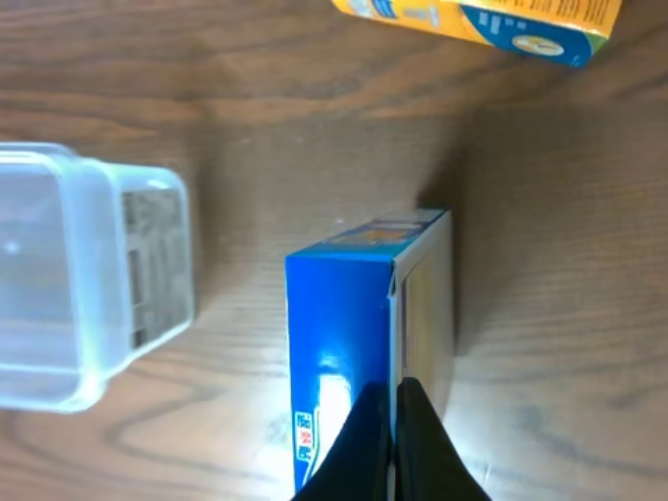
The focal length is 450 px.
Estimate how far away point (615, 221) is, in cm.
25.6
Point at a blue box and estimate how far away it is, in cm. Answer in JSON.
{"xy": [369, 279], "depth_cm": 9.2}
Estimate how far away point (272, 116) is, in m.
0.285
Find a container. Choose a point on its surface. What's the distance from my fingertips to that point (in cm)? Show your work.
Where the fingertips would meet: at (390, 414), depth ≈ 9.5 cm
Container: at (48, 355), depth ≈ 33.8 cm
Ahead = object depth - fingertip depth = 33.8 - 9.5 = 24.3 cm
Right of the fingertips ≈ -25.9 cm
Down from the fingertips ≈ 4.6 cm
Total distance = √(ahead² + right² + down²) = √(24.3² + (-25.9)² + 4.6²) = 35.8 cm
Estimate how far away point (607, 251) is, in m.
0.259
